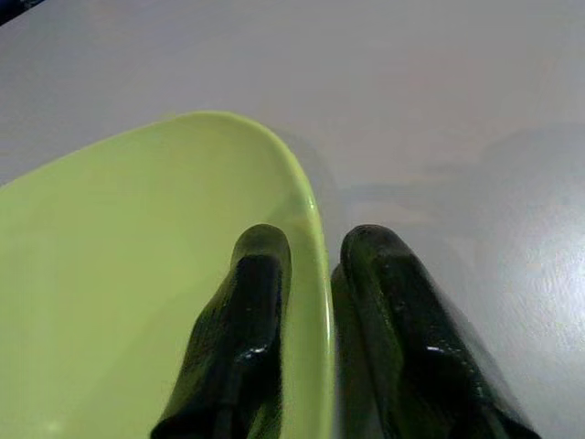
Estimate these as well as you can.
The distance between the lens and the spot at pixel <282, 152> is 12.6 cm.
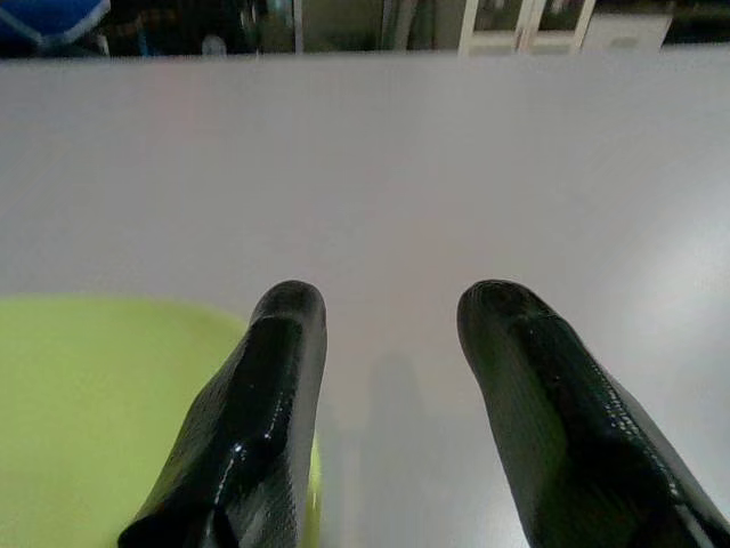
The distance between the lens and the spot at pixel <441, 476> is 11.7 cm.
